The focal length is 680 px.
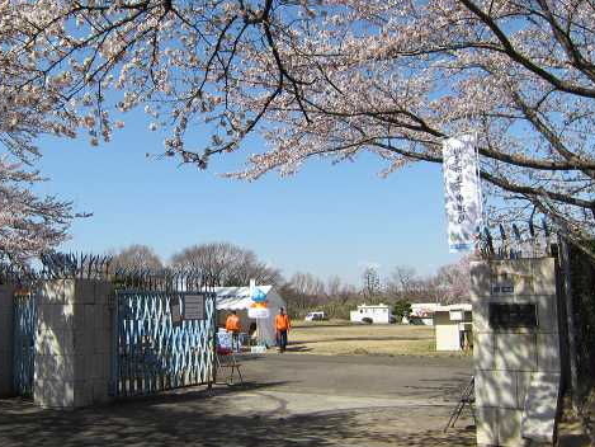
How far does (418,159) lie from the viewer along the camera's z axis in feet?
42.8

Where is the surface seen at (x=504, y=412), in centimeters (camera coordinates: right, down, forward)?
(246, 225, 829)

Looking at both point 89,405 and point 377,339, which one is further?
point 377,339

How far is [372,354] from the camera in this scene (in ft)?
80.3

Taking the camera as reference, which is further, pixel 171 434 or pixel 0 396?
pixel 0 396

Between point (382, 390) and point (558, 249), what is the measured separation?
6661 mm

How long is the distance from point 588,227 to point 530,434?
5208mm

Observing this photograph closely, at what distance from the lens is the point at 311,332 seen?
53.8m

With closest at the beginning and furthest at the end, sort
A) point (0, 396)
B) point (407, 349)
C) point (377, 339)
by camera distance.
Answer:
point (0, 396)
point (407, 349)
point (377, 339)

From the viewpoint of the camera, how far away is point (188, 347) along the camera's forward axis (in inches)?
557

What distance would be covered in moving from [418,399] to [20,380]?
7.53m

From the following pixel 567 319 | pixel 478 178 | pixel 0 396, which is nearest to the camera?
pixel 567 319

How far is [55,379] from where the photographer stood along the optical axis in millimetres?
11336

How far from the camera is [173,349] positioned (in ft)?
45.1

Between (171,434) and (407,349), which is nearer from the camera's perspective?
(171,434)

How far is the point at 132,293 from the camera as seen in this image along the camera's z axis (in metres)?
12.7

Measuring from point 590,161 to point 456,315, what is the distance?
23295 mm

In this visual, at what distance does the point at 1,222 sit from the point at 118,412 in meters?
6.33

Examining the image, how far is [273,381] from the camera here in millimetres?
15988

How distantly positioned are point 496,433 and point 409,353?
16977 mm

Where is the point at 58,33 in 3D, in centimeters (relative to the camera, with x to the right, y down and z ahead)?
(-250, -199, 693)

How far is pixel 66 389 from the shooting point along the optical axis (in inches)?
440

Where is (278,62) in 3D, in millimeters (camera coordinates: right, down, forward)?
(-220, -1791, 7559)
